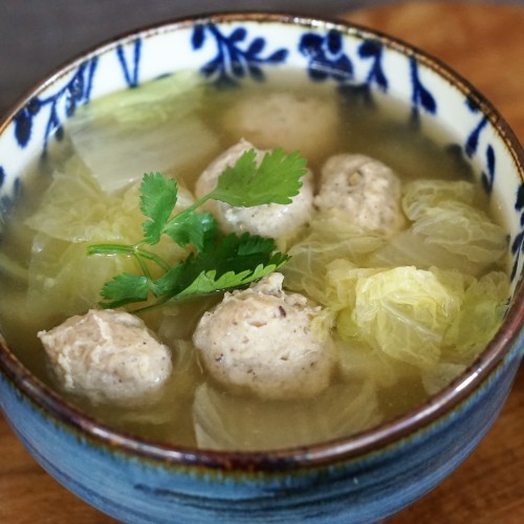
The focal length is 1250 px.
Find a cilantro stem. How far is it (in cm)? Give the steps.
Position in the image: (129, 253)
Endpoints: (90, 245), (170, 266)
Size in the image = √((170 − 90)² + (266 − 245)²) = 83 px
Real size ≈ 2.1 cm
Depth = focal length × real size / size in the image = 1250 × 2.1 / 83 = 31.6 cm
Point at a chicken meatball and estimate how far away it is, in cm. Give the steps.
Position in the image: (265, 343)
Endpoints: (200, 320), (332, 368)
Size in the image = √((332 − 200)² + (368 − 320)²) = 140 px
Real size ≈ 3.4 cm
Depth = focal length × real size / size in the image = 1250 × 3.4 / 140 = 30.4 cm
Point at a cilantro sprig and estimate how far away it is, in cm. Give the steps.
Position in the image: (203, 235)
Endpoints: (101, 304), (304, 168)
Size in the image = √((304 − 101)² + (304 − 168)²) = 244 px
Real size ≈ 6.3 cm
Depth = focal length × real size / size in the image = 1250 × 6.3 / 244 = 32.3 cm
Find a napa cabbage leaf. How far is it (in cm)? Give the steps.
Position in the image: (283, 418)
Endpoints: (195, 424), (377, 410)
Size in the image = √((377 − 195)² + (424 − 410)²) = 183 px
Real size ≈ 4.3 cm
Depth = focal length × real size / size in the image = 1250 × 4.3 / 183 = 29.4 cm
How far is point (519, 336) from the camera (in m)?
0.28
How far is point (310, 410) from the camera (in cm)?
29.8
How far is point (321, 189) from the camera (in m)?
0.35
